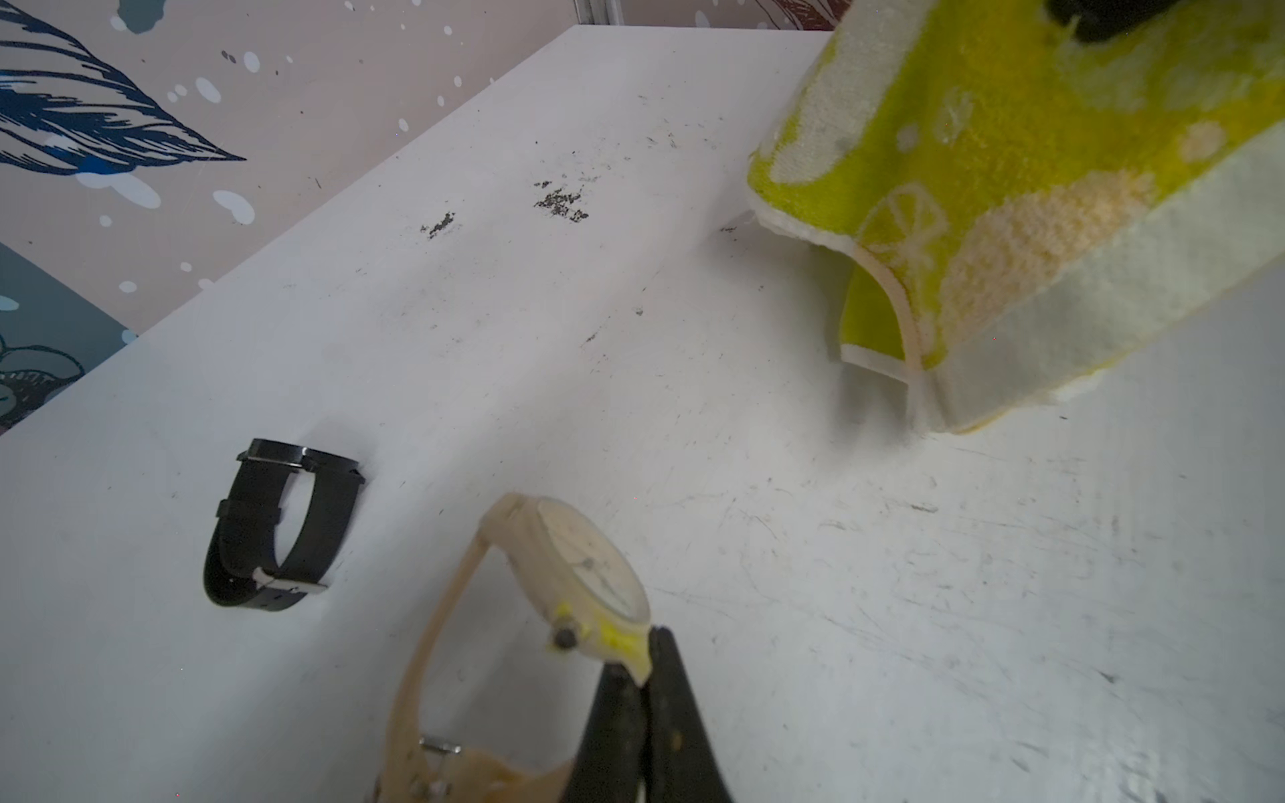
<question>Ignore everything else; how wide is the black watch in cm?</question>
<answer>Around 5.3 cm.</answer>
<question>What distance separates the black watch from the camera in cm?</question>
<answer>Around 20.7 cm.</answer>
